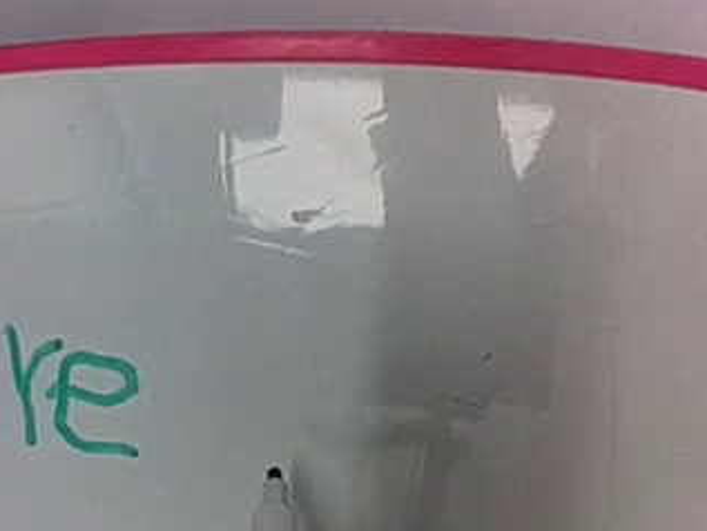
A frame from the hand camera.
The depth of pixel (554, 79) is 13 cm.
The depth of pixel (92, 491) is 16 cm.
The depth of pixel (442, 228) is 14 cm.
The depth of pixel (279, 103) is 14 cm.
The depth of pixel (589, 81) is 13 cm.
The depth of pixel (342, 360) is 15 cm.
